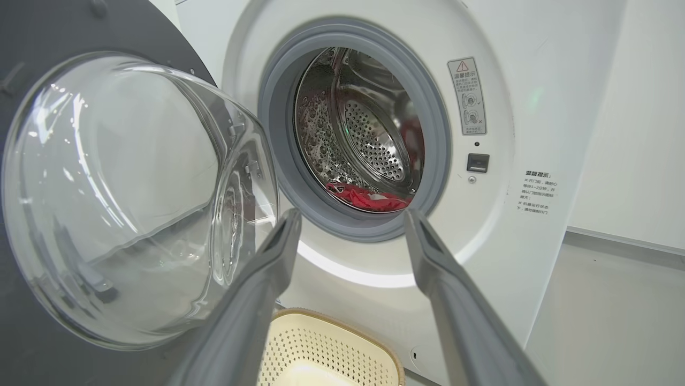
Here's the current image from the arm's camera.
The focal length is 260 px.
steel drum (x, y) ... 370,140
